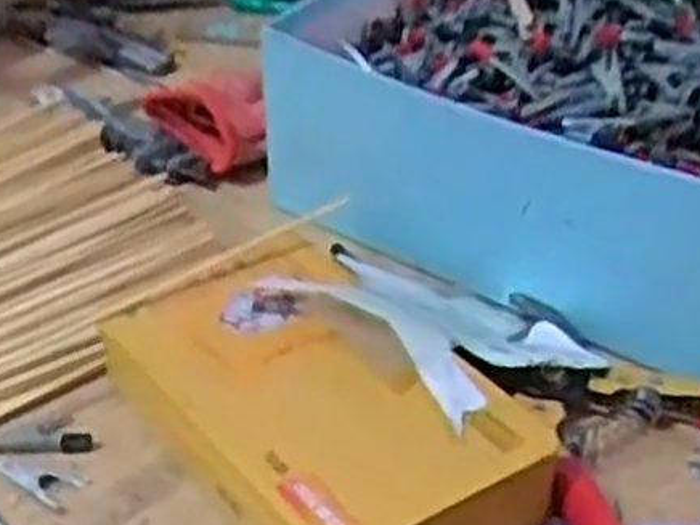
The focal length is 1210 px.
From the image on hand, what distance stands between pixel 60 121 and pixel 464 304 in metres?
0.270

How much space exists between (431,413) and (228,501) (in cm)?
8.2

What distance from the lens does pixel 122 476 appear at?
47.7 centimetres

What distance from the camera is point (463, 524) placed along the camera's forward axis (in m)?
0.413

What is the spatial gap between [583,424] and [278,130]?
23.0 cm

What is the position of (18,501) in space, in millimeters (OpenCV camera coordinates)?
(-129, 93, 460)

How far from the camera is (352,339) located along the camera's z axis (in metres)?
0.476

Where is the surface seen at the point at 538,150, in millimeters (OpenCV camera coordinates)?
(77, -45, 500)

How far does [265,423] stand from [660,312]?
180 mm

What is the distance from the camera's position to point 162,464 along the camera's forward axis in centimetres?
48.0

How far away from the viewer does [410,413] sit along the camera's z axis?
17.43 inches

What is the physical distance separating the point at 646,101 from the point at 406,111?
14.6 centimetres

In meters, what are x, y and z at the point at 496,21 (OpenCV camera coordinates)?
(0.080, -0.130, 0.680)

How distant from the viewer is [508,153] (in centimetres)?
51.2

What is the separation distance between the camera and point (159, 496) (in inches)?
18.20

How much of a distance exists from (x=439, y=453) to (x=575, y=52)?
311 millimetres

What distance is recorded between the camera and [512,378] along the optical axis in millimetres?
481

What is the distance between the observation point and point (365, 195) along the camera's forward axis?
22.83 inches
